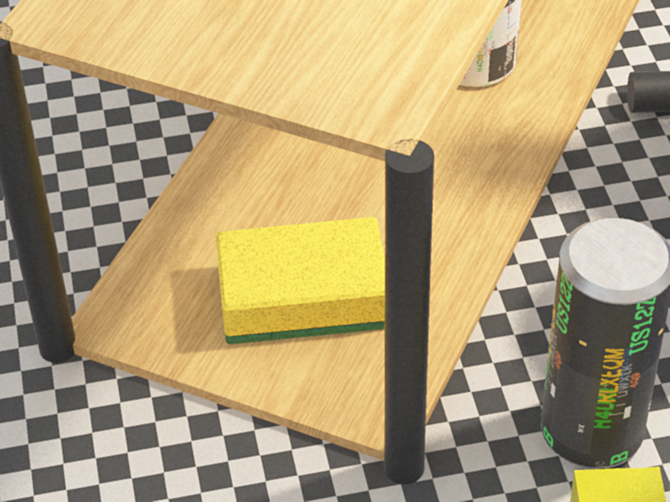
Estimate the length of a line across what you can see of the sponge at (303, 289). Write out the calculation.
Actual size ≈ 6.3 cm
Endpoints: (297, 224), (308, 335)
Size in pixels = √((308 − 297)² + (335 − 224)²) = 112 px
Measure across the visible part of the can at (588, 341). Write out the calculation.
Actual size ≈ 5.1 cm
Endpoints: (550, 337), (659, 349)
Size in pixels = √((659 − 550)² + (349 − 337)²) = 110 px
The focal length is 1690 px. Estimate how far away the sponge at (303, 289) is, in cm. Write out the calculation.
Depth = focal length × actual size / size in pixels = 1690 × 6.3 / 112 = 95.1 cm
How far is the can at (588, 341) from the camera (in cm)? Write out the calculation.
Depth = focal length × actual size / size in pixels = 1690 × 5.1 / 110 = 78.4 cm
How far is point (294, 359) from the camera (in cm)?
89.5
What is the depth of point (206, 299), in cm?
92.5
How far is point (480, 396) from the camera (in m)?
0.884
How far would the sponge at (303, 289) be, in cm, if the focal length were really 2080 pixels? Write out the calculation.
Depth = focal length × actual size / size in pixels = 2080 × 6.3 / 112 = 117.0 cm
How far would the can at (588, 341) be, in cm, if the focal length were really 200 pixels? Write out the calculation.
Depth = focal length × actual size / size in pixels = 200 × 5.1 / 110 = 9.3 cm
